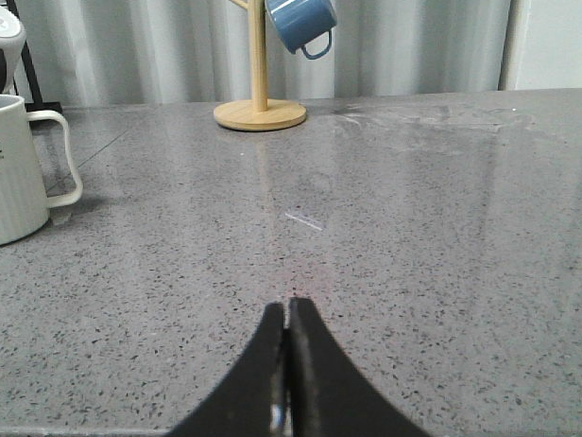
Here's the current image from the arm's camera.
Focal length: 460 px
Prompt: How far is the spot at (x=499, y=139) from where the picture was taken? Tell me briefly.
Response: The z-distance from the camera to the spot at (x=499, y=139) is 0.523 metres.

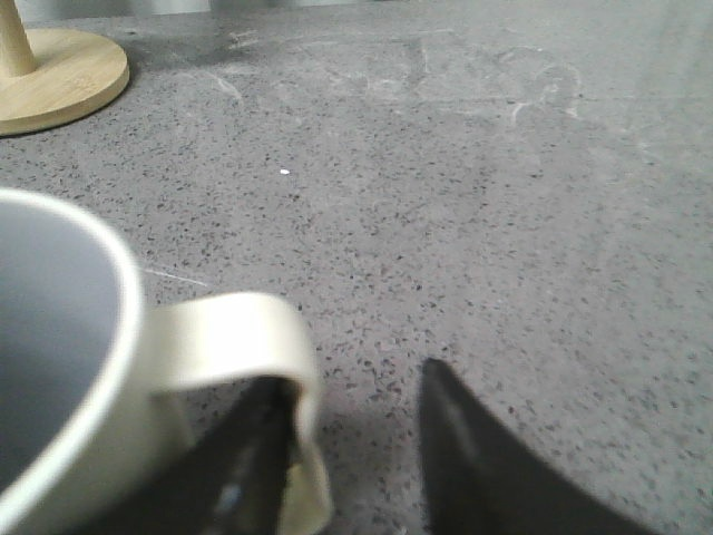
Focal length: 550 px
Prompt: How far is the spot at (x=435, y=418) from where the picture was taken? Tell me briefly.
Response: The z-distance from the camera to the spot at (x=435, y=418) is 0.109 metres.

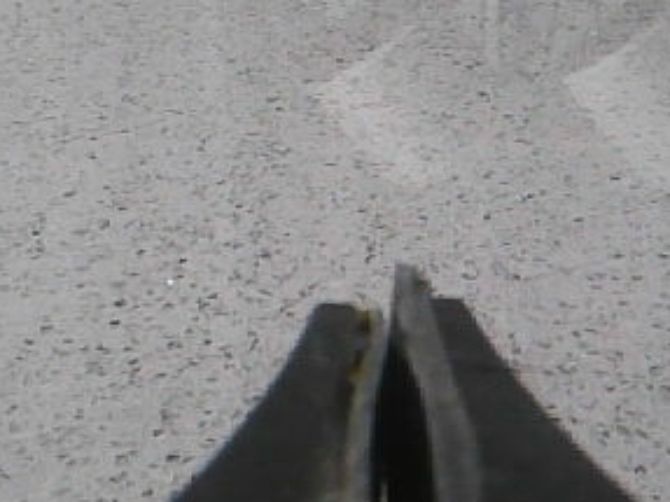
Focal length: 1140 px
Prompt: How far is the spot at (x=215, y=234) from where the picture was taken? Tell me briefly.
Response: The z-distance from the camera to the spot at (x=215, y=234) is 0.293 metres.

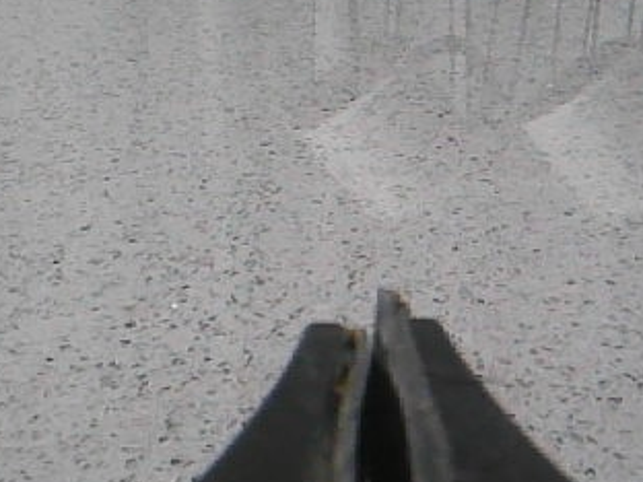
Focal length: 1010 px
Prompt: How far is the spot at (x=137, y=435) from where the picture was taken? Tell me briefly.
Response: The z-distance from the camera to the spot at (x=137, y=435) is 0.230 metres.

